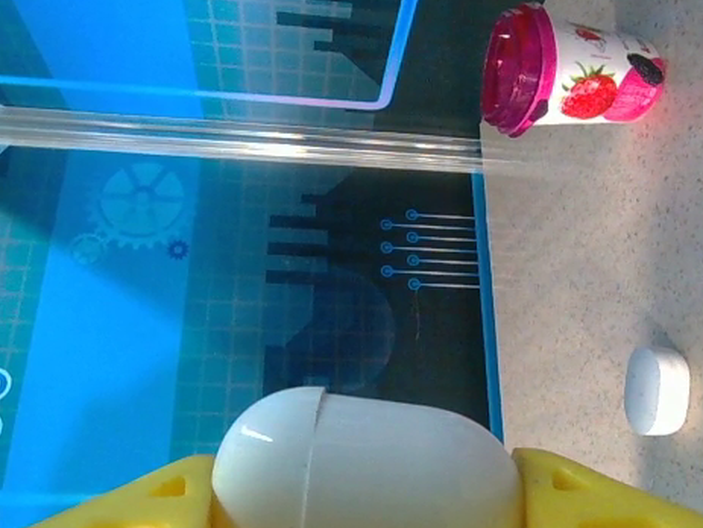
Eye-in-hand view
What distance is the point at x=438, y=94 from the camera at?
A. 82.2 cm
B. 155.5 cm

A

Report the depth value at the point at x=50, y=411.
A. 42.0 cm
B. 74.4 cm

B

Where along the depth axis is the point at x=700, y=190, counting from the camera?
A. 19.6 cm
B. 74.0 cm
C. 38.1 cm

C

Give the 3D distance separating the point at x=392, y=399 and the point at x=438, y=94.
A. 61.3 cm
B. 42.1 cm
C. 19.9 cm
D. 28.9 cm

B

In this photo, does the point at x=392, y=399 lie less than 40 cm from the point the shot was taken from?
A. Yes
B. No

B

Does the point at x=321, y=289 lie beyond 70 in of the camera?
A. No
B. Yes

A

